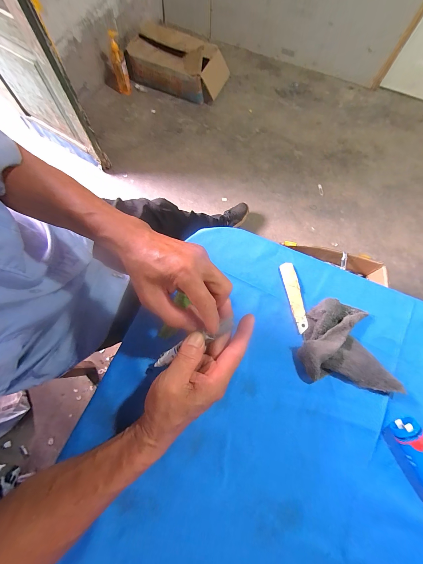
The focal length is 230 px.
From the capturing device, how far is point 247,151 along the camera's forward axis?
130.4 centimetres

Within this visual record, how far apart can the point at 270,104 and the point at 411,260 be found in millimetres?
1202

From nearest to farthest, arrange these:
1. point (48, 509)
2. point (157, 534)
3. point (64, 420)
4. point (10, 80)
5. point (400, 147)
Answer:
point (48, 509) < point (157, 534) < point (64, 420) < point (10, 80) < point (400, 147)

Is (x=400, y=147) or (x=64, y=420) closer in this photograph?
(x=64, y=420)

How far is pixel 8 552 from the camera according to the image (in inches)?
8.05

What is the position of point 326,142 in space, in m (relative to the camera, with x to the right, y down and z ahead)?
(0.643, -0.785, 1.273)

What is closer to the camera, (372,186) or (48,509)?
(48,509)

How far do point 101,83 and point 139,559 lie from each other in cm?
196.5

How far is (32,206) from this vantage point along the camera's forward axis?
0.295m

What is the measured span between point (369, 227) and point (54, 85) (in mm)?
1468

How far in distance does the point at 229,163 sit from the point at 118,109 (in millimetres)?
782

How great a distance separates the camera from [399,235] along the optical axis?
44.78 inches

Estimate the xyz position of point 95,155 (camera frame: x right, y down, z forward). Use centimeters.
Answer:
(-57.1, -62.2, 112.7)

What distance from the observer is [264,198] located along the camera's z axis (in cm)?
122.4

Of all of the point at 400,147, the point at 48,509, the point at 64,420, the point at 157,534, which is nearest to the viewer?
the point at 48,509

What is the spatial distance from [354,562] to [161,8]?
9.019 ft

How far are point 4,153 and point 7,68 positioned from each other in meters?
1.166

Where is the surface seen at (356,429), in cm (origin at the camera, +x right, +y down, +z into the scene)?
(19.8, 20.2, 31.1)

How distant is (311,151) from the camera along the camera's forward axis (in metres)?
1.245

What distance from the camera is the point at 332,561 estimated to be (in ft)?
0.867

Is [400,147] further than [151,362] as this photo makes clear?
Yes

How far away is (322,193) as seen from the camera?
47.15 inches

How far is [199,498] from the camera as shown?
28.0 centimetres
